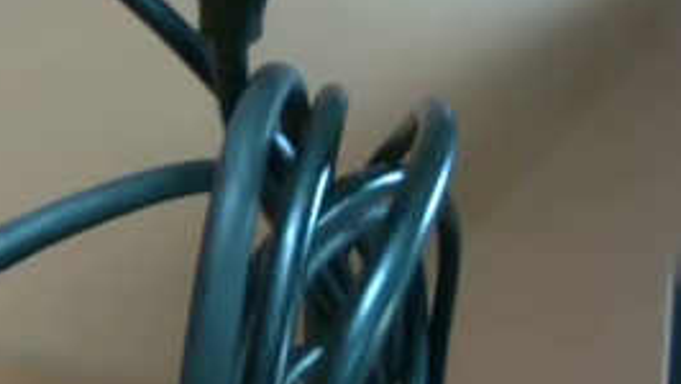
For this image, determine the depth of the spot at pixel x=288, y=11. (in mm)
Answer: 697 millimeters
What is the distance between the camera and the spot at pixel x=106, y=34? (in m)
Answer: 0.616 meters
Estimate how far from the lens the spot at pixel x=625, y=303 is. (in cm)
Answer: 90.6 centimeters
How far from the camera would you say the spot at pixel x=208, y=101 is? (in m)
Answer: 0.707 meters
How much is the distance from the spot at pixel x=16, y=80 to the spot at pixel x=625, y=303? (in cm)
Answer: 64.6 centimeters
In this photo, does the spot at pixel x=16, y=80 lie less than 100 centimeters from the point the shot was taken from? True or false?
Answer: true
